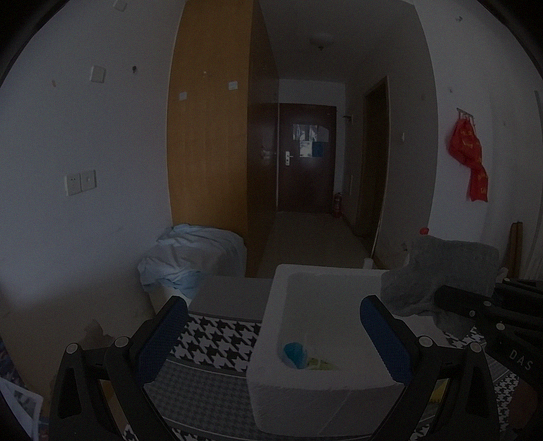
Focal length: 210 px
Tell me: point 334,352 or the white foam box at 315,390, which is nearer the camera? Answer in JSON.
{"answer": "white foam box at 315,390"}
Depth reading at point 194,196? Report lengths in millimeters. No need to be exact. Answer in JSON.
{"answer_mm": 1371}
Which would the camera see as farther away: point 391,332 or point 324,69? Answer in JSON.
{"answer": "point 324,69"}
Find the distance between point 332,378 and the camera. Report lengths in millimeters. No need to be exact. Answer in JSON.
{"answer_mm": 118}
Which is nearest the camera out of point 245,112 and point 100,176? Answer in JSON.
{"answer": "point 100,176"}
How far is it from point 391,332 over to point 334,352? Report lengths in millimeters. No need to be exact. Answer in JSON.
{"answer_mm": 262}
